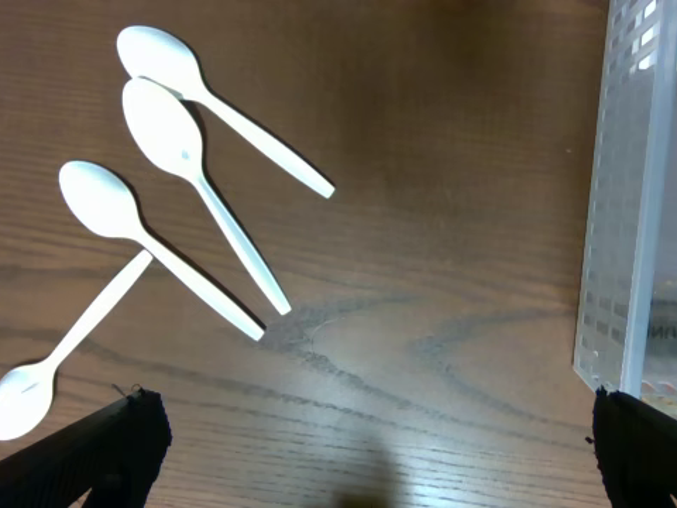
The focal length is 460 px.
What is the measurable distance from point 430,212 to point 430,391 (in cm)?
11.4

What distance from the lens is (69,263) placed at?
31.0 centimetres

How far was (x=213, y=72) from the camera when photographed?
0.293 m

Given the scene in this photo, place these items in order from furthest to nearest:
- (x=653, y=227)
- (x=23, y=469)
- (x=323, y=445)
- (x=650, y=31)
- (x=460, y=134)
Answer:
(x=323, y=445), (x=460, y=134), (x=650, y=31), (x=653, y=227), (x=23, y=469)

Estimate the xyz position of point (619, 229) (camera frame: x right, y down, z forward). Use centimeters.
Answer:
(14.2, -1.2, 22.0)

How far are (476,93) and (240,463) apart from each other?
0.280 m

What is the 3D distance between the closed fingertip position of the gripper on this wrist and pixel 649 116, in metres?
0.185

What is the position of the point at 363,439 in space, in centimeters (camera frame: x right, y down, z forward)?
(1.6, 12.0, 29.5)

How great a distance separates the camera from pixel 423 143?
28.0 centimetres

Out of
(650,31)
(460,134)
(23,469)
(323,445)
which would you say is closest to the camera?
(23,469)

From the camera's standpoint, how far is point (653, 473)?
0.072 meters

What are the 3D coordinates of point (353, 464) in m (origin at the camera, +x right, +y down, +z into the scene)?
(0.010, 0.137, 0.297)

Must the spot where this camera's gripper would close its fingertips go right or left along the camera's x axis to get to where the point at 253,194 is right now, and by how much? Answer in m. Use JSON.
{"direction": "left", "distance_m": 0.060}

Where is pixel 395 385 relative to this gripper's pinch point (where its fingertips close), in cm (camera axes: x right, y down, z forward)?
(3.0, 5.0, 19.6)

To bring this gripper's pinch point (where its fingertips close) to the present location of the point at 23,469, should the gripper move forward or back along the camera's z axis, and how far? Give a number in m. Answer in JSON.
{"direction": "back", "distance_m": 0.030}

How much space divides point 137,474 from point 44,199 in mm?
278

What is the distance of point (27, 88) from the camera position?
0.307 m

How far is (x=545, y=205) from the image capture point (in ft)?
0.899

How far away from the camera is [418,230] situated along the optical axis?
284 millimetres

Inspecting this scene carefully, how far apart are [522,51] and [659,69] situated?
0.099 meters

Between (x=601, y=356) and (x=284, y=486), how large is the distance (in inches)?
8.38

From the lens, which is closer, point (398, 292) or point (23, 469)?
point (23, 469)

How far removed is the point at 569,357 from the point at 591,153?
0.421 feet

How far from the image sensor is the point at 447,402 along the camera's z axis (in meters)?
0.288

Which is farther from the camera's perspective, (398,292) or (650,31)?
(398,292)

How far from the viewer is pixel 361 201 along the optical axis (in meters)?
0.287

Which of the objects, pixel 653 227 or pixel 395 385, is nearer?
pixel 653 227
